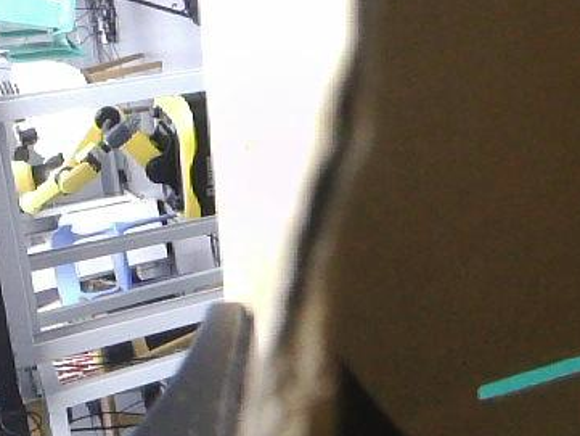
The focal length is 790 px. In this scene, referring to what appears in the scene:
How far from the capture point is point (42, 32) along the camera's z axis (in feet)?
11.688

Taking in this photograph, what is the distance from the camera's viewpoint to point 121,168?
517.6 cm

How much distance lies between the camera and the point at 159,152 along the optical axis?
15.221 ft

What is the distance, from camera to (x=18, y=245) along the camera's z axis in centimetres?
205.9

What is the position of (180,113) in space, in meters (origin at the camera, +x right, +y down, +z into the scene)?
(-0.570, -0.545, 4.095)

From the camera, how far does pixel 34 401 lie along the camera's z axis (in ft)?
7.397

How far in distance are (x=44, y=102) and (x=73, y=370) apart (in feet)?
3.196

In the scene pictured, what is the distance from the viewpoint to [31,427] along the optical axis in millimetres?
2309

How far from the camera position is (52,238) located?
503.5cm

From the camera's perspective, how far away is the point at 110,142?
467.5 centimetres

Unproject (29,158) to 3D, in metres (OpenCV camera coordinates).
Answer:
(-1.599, -0.365, 4.818)

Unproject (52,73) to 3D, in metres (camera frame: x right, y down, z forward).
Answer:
(-1.266, -0.770, 4.143)

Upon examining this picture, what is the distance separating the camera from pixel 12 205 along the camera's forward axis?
2017 millimetres
